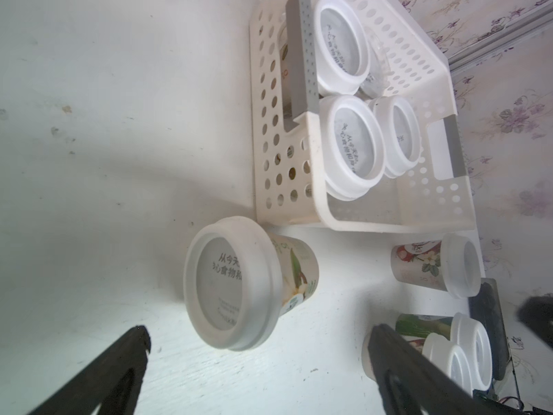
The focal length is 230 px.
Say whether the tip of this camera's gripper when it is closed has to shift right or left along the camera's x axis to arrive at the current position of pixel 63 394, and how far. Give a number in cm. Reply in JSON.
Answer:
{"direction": "left", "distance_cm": 5.0}

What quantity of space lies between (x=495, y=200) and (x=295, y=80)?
799 millimetres

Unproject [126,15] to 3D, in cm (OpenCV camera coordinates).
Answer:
(-10.6, -12.6, 15.4)

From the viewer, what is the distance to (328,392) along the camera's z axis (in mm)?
228

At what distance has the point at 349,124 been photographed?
0.593ft

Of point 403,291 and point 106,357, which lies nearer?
point 106,357

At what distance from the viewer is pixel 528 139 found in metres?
0.641

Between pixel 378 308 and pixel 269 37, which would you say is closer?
pixel 269 37

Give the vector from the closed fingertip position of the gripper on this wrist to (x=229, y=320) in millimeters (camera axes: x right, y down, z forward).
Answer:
(-17, 4, 20)

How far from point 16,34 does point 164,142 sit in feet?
0.294

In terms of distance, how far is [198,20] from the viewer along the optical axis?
0.626ft

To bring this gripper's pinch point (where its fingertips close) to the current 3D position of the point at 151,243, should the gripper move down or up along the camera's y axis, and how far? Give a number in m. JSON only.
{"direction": "up", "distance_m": 0.027}

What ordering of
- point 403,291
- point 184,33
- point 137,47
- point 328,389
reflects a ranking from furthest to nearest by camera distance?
point 403,291 → point 328,389 → point 184,33 → point 137,47

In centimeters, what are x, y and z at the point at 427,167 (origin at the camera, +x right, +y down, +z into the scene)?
(21.3, -5.4, 34.8)

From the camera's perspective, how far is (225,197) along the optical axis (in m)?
0.185

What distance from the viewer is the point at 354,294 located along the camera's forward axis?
10.71 inches

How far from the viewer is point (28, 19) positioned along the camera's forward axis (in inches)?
4.74

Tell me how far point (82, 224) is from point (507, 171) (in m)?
0.911

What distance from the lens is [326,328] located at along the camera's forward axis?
0.237m

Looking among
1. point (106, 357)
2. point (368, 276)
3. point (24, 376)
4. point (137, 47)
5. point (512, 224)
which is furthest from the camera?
point (512, 224)

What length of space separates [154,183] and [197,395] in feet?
0.446

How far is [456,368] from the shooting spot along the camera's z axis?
24.1 centimetres

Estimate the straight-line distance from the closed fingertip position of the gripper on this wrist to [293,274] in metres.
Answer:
0.046

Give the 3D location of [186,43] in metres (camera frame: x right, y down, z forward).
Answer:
(-0.073, -0.123, 0.181)

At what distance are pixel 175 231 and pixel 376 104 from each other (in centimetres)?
19.4

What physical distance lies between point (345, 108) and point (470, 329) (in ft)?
0.867

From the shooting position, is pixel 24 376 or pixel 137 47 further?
pixel 137 47
